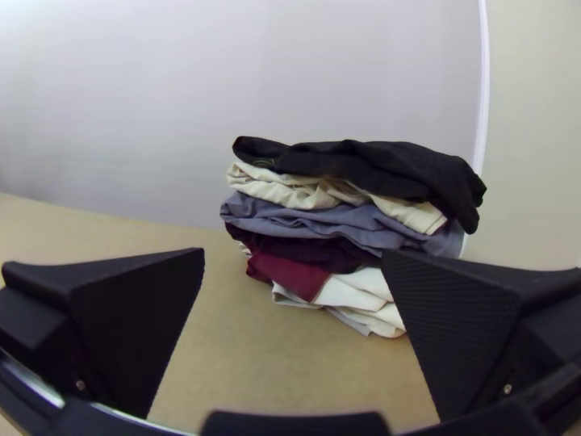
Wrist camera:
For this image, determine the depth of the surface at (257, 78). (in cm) 56.1 centimetres.
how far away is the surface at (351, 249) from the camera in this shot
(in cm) 29.7 centimetres.
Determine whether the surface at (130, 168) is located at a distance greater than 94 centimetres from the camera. No.
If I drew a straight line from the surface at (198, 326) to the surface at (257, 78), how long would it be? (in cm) 51.5 centimetres.
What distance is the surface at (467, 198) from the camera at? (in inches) 9.8 inches.
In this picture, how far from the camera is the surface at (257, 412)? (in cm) 18.5 centimetres.
